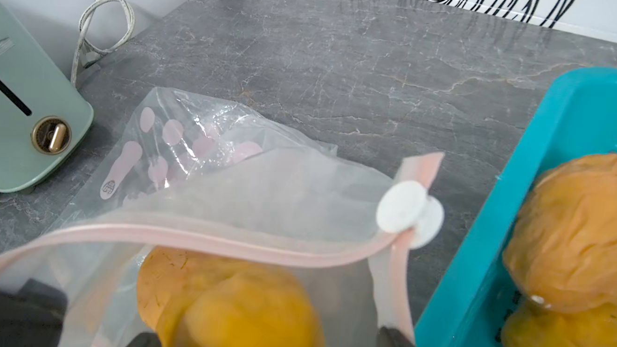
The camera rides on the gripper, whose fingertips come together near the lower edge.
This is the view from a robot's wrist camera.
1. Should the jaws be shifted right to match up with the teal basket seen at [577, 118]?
yes
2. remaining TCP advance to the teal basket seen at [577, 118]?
140 millimetres
